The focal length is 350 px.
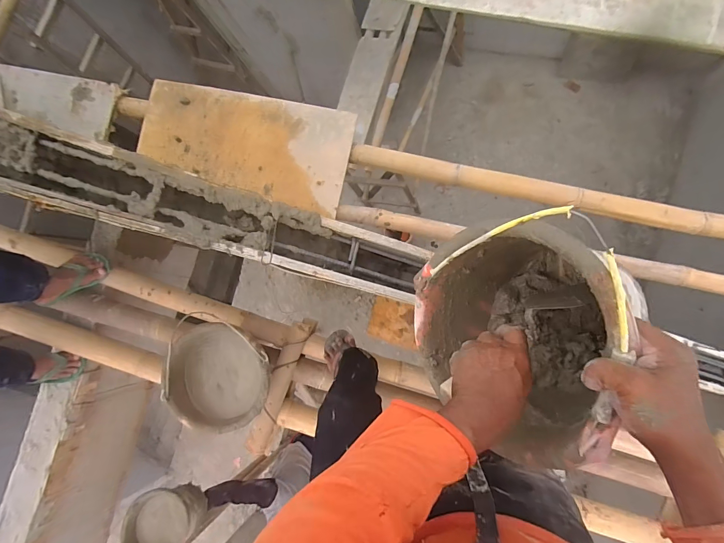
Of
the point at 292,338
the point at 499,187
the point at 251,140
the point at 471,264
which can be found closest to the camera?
the point at 471,264

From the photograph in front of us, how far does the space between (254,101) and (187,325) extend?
2.982 feet

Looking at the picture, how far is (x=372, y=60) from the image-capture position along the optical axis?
210.2 cm

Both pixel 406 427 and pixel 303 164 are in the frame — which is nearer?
pixel 406 427

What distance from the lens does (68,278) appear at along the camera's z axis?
1090mm

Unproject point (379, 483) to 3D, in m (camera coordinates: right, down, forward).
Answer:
(0.015, 0.173, 0.289)

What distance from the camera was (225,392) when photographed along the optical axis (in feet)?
3.121

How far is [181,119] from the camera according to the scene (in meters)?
1.469

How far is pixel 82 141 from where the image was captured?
54.2cm

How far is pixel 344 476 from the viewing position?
29.3cm

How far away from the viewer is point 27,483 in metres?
1.146

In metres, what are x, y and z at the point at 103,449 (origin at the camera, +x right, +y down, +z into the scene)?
(-0.988, 0.681, 1.356)

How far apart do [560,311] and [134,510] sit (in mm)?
1566

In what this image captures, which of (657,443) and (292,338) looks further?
(292,338)

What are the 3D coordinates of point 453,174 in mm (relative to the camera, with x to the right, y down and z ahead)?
(332, -353, 1289)

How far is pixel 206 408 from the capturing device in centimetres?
96.8

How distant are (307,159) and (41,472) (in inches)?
54.59

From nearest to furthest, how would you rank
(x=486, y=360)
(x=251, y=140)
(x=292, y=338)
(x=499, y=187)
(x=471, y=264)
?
(x=486, y=360) → (x=471, y=264) → (x=292, y=338) → (x=499, y=187) → (x=251, y=140)

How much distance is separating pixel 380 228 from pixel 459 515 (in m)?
1.044

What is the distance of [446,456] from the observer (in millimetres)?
319

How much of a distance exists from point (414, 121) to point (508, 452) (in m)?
2.354

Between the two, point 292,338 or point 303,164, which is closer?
point 292,338

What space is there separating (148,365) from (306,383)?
1.658 feet
